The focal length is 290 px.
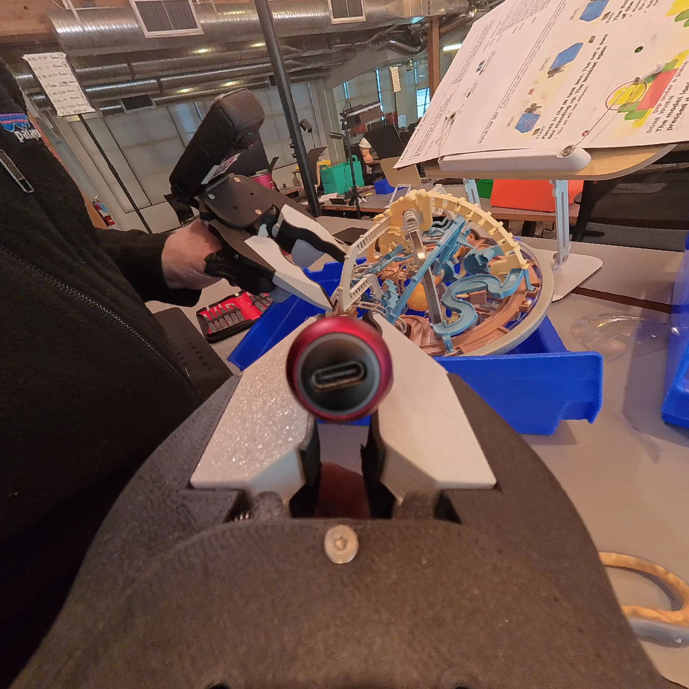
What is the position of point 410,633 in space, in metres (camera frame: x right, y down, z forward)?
(0.009, 0.040, 0.040)

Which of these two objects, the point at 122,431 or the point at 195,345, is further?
the point at 195,345

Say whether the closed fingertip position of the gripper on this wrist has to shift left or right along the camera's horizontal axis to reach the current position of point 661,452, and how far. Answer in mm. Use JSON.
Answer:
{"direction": "right", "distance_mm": 240}

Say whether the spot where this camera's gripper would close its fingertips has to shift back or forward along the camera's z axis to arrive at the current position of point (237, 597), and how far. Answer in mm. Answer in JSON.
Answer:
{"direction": "back", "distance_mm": 109}

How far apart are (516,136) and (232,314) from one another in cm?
51.8

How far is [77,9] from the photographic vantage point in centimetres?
308.4

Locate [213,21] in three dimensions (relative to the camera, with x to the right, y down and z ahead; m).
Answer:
(-1.670, -4.110, 3.681)

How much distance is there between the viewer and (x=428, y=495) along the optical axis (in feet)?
0.20

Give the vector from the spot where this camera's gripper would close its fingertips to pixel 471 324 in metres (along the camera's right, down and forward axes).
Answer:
(0.101, -0.001, 0.079)

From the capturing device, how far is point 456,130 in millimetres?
448

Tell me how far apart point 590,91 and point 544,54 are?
10.7 cm

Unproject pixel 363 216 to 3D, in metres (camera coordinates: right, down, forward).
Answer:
(0.199, -1.346, 3.050)

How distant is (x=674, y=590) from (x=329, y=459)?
231mm

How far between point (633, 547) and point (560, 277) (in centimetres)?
36.7

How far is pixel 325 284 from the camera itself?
0.42m

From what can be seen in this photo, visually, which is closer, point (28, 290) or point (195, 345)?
point (28, 290)

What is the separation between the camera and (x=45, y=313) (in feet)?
0.58

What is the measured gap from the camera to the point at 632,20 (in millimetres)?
303

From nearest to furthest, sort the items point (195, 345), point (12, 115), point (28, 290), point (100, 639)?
point (100, 639) < point (28, 290) < point (12, 115) < point (195, 345)

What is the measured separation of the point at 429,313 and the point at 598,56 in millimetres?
364

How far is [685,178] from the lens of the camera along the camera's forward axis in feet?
3.49

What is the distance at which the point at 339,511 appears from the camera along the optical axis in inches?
8.82

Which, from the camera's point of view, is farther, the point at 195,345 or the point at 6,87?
the point at 195,345

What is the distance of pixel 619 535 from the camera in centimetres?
18.6

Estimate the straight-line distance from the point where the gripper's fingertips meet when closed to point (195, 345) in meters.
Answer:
0.41

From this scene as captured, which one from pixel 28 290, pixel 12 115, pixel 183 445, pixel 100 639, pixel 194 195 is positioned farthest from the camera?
pixel 194 195

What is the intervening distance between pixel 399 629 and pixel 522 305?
251mm
